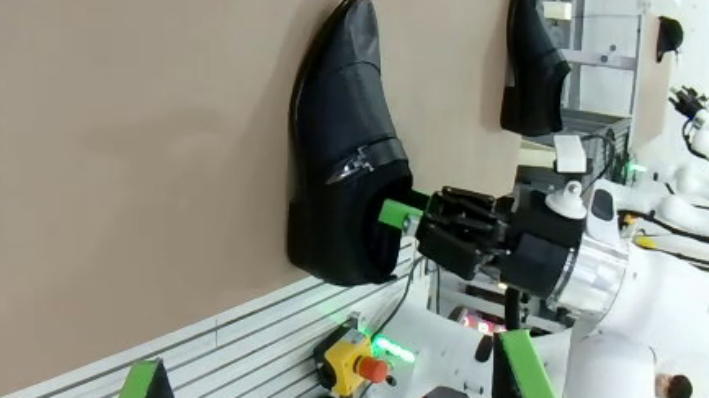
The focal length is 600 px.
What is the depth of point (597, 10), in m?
3.646
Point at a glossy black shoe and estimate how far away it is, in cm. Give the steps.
Pixel: (348, 155)
Endpoints: (291, 140), (398, 141)
Size in the image = √((398 − 291)² + (141 − 140)²) = 107 px
Real size ≈ 9.8 cm
Distance = focal length × real size ÷ size in the image = 600 × 9.8 ÷ 107 = 55.0 cm
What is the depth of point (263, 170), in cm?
52.8
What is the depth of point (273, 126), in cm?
52.3
